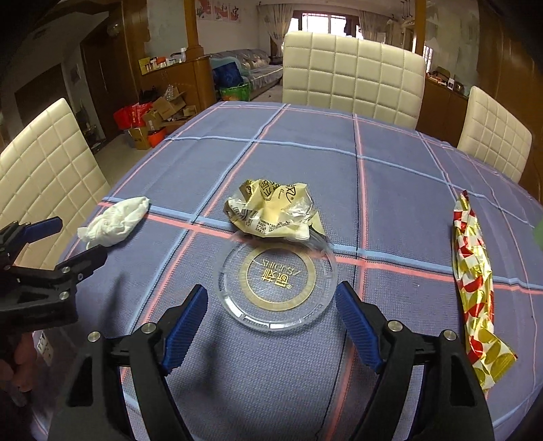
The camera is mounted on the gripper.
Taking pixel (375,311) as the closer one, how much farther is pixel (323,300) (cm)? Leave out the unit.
6
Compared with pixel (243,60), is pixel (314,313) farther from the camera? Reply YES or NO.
NO.
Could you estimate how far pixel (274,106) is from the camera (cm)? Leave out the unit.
40
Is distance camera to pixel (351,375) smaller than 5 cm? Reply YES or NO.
NO.
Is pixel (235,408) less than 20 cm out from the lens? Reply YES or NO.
YES.
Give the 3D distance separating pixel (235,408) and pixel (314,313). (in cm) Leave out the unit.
8
